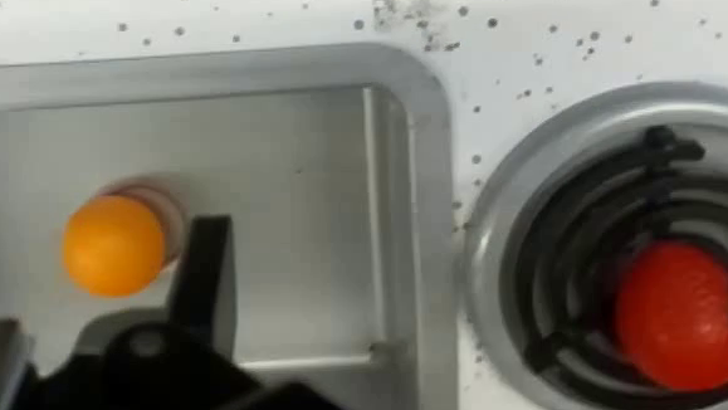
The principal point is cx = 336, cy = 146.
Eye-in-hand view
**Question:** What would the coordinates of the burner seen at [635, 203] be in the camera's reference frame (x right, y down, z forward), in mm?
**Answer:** (104, 20, 315)

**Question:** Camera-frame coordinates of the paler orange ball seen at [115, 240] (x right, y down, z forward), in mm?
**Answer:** (-90, 40, 384)

